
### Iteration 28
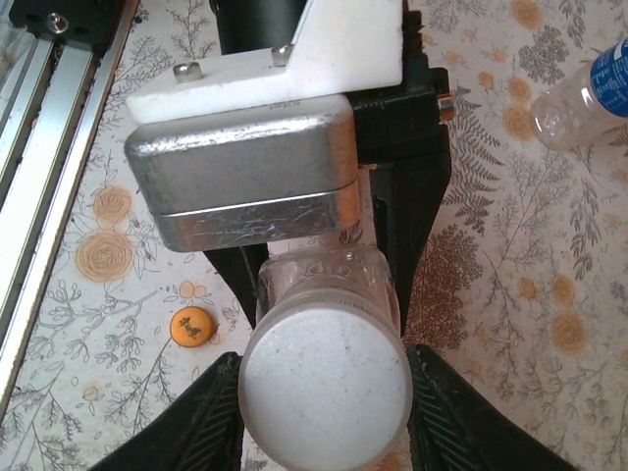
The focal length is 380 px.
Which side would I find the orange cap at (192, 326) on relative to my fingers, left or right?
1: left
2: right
1

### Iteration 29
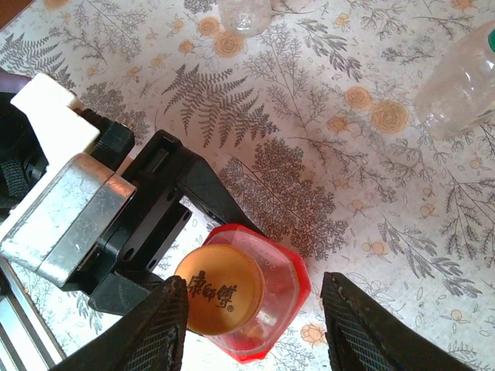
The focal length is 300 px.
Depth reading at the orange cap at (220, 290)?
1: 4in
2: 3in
1
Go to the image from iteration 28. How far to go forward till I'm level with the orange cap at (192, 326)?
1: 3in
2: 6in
2
